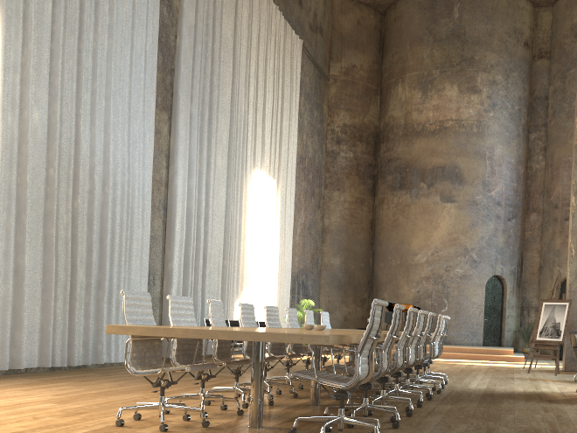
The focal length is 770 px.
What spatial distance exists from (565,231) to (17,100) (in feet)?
60.8

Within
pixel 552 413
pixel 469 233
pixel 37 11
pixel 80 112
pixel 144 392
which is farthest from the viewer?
pixel 469 233

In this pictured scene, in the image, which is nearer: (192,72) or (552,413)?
(552,413)

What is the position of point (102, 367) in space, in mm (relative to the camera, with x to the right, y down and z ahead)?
(-2888, 2337, 11828)

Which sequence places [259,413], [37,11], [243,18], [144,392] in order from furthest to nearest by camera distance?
[243,18]
[37,11]
[144,392]
[259,413]

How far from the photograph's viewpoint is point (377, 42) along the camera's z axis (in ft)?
89.7

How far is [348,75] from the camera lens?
26.5 metres

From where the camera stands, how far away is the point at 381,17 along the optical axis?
90.7 feet

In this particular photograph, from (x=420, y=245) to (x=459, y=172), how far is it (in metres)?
2.55

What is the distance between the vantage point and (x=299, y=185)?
22.9 meters

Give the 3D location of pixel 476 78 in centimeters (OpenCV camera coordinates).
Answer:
(591, -427, 2478)

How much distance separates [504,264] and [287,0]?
10357mm

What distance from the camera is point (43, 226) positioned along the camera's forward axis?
10.5m

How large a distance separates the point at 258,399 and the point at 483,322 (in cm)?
1917

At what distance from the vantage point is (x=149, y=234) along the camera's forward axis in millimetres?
13389

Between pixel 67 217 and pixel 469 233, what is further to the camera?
pixel 469 233

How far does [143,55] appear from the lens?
43.5ft

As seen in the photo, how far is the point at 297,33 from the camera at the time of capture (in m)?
22.6

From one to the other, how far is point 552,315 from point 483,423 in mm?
9499

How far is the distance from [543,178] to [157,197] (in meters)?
15.7

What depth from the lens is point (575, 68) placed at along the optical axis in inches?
966

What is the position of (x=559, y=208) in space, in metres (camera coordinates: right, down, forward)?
(8.55, -0.25, 24.32)

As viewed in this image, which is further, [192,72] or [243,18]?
[243,18]
